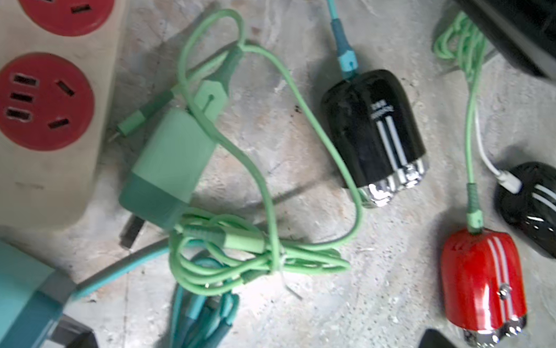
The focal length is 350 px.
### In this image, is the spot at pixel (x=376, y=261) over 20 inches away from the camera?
No

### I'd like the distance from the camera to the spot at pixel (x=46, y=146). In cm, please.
~14.1 centimeters

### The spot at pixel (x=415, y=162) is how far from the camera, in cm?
~20.8 centimeters

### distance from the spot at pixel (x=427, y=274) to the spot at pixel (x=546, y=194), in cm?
~9.9 centimeters

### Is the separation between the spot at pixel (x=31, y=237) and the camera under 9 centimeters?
No

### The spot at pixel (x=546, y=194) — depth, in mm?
~262 millimeters

